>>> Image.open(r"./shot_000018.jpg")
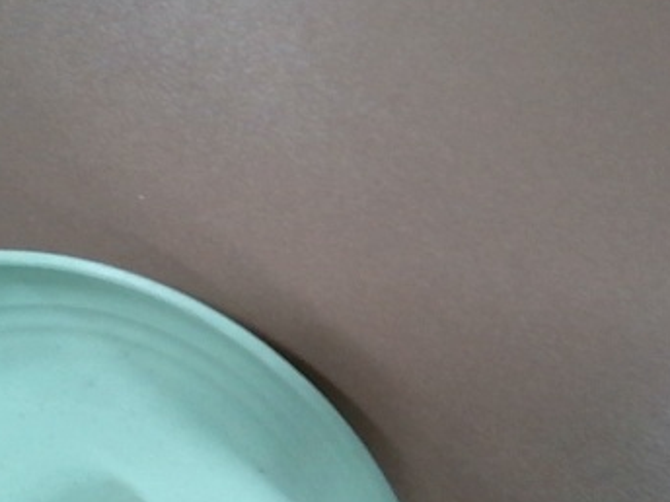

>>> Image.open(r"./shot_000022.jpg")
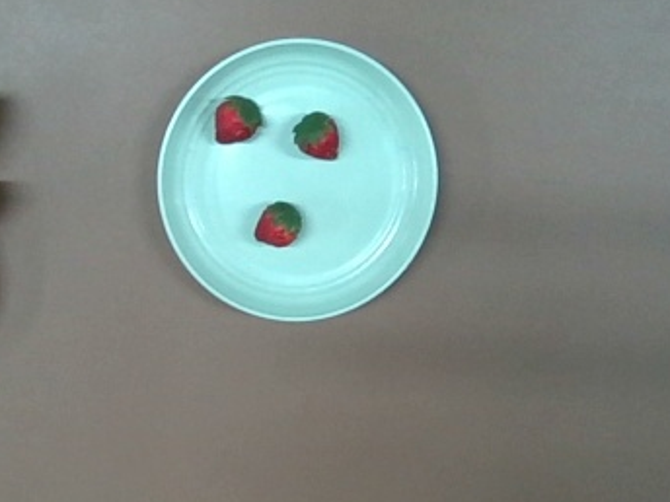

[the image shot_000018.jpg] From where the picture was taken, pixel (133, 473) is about 18 cm away.
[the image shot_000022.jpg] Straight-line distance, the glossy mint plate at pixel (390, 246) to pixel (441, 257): 4 cm.
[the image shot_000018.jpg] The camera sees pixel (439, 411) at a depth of 18 cm.
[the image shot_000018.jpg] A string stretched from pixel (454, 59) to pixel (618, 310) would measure 7 cm.
